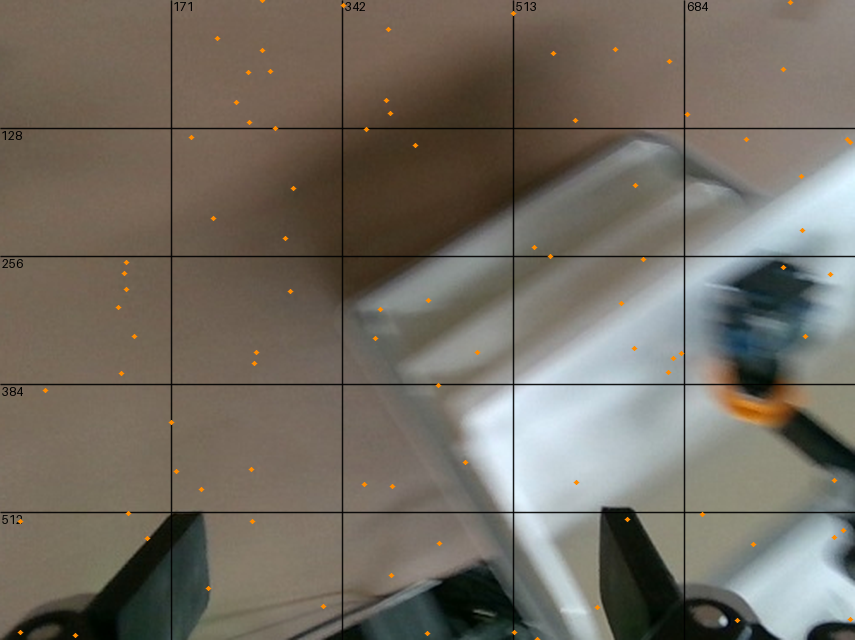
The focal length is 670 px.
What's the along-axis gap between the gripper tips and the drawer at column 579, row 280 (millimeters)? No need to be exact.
281
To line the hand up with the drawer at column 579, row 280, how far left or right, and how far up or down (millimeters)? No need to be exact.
97 to the right; 32 up
